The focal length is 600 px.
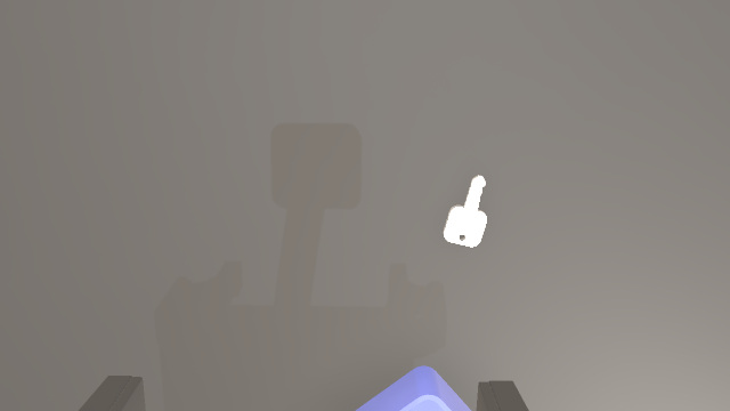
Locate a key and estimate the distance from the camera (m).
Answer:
(467,217), 0.352 m

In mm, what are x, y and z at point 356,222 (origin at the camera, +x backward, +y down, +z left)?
(-357, 10, 5)

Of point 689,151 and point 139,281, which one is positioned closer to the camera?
point 689,151

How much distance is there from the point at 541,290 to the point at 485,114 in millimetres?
116

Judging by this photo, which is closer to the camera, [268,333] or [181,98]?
[181,98]

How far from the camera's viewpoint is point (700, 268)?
366 mm

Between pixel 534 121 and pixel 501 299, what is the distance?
11.2 centimetres

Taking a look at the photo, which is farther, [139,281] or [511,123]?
[139,281]

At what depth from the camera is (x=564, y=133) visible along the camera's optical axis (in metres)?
0.342

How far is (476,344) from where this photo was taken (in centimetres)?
38.1

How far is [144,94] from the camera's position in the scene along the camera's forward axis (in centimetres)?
33.5

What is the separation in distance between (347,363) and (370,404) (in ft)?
0.103

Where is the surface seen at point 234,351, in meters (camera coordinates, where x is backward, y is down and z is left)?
(-0.382, 0.093, 0.084)

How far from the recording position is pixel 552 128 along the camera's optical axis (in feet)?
1.119

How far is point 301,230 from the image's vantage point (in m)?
0.358

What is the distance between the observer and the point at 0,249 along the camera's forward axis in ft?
1.188

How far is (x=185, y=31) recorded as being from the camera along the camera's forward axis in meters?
0.326

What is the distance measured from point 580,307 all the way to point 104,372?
1.006 ft
